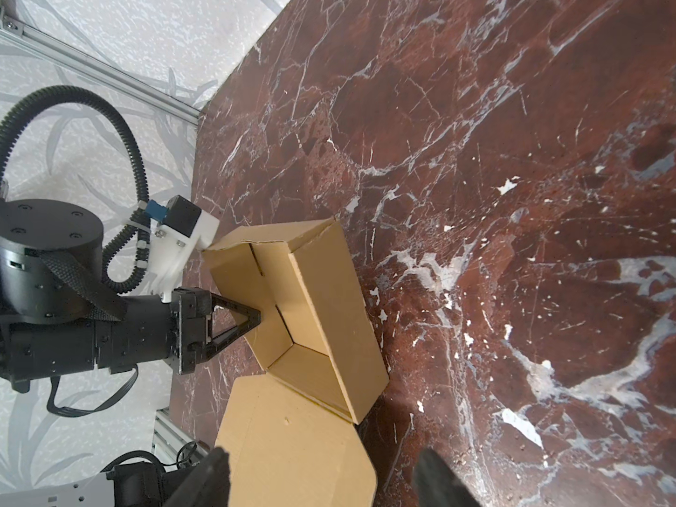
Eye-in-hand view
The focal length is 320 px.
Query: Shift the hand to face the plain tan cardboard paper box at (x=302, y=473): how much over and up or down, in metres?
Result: Left: 0.010 m, down: 0.165 m
